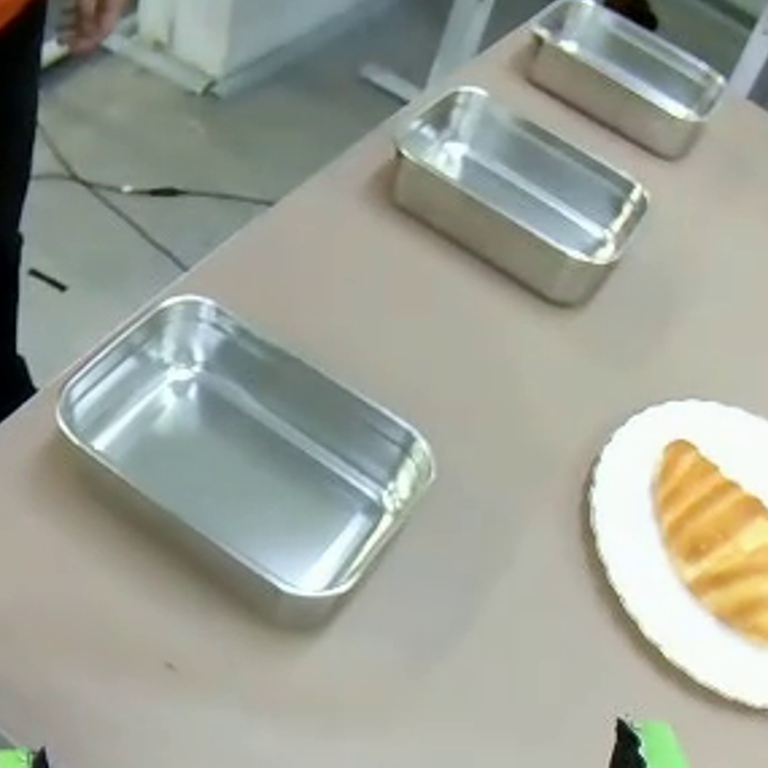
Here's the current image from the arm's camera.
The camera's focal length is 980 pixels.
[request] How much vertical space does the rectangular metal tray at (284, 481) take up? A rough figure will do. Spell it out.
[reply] Fifty millimetres.
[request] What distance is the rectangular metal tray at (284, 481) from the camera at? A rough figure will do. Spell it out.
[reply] Five hundred fifty-seven millimetres.
